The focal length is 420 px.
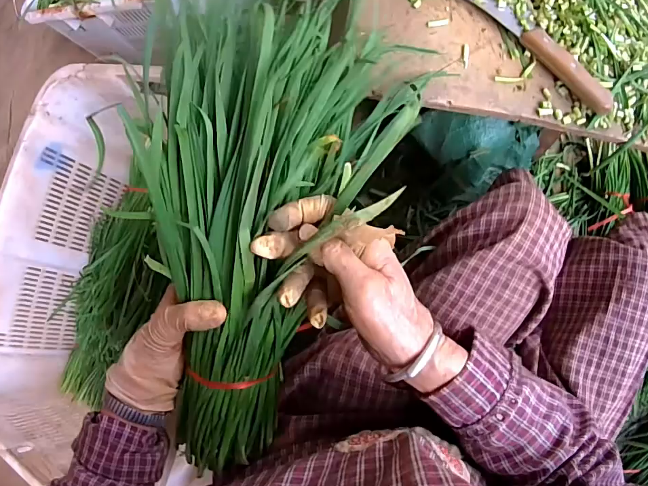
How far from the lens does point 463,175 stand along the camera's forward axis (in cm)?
55.5

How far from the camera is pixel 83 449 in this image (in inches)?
11.94

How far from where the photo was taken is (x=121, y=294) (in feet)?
2.17

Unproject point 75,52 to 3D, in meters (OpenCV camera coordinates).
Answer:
(-0.763, -0.600, 1.045)

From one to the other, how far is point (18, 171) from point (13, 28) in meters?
1.20

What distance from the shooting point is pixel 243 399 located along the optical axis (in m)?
0.33

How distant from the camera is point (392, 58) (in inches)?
16.34

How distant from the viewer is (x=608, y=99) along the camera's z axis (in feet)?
1.12

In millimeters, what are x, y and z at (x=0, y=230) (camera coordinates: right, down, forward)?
(-550, -11, 562)

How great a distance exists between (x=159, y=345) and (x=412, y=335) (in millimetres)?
198

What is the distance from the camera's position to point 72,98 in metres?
0.63

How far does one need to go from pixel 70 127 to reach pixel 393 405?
0.71 metres

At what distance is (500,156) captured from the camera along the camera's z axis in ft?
1.86

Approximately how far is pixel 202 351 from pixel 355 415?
0.16 meters

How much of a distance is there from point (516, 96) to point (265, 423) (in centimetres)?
40.3

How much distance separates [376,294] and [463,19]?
0.35 m

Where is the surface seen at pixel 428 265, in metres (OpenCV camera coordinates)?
(0.109, 0.024, 0.428)

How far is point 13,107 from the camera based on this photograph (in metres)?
1.07
